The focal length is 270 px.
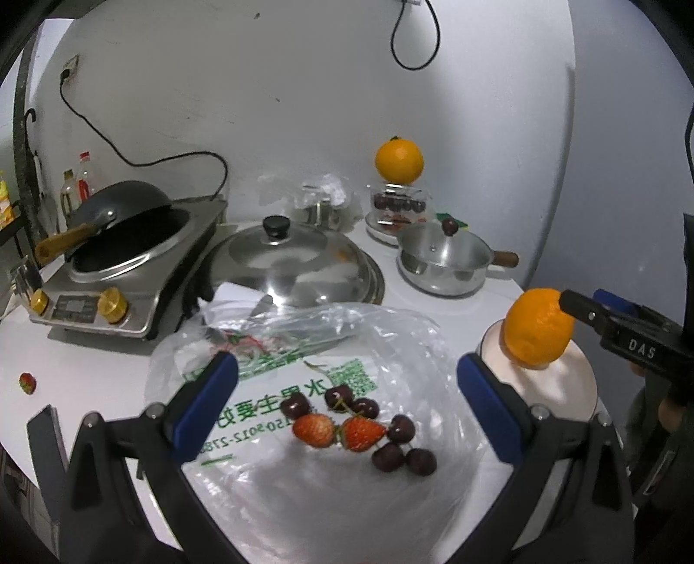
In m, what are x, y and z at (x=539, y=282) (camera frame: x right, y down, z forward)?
(0.478, 0.004, 0.531)

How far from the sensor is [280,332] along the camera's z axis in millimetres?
268

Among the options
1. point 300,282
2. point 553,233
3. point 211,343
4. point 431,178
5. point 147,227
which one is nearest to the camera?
point 211,343

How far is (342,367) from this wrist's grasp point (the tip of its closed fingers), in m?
0.166

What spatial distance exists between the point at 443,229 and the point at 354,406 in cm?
29.9

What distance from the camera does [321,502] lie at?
161 millimetres

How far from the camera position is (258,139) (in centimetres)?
52.5

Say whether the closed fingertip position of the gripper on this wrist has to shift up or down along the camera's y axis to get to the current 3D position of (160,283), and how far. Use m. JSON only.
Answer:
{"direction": "up", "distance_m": 0.032}

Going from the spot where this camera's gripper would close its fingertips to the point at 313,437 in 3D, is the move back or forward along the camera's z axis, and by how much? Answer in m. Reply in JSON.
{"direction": "forward", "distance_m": 0.061}

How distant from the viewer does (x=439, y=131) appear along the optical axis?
0.545 metres

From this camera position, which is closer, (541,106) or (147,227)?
(147,227)

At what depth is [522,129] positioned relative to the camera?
0.531m

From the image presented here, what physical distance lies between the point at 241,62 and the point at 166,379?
0.625 metres

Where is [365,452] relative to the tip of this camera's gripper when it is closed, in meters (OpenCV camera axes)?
(0.018, 0.119, 0.073)

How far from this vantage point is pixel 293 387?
0.261 m

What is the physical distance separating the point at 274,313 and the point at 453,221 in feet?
0.977

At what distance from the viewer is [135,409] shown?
0.202 metres

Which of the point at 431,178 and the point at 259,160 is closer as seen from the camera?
the point at 259,160

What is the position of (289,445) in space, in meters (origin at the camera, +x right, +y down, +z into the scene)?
(-0.051, 0.149, 0.206)

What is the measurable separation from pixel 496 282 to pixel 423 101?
0.438m

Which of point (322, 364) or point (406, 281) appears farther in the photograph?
point (406, 281)

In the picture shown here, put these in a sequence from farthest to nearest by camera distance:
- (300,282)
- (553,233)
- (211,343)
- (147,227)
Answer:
(553,233), (147,227), (300,282), (211,343)

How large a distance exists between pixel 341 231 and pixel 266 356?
1.250 feet

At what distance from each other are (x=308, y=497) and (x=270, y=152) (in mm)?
626

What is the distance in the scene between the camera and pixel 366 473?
18.5cm

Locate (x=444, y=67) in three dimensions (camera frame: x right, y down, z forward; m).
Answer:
(0.236, -0.508, 0.449)

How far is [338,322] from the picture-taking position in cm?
26.0
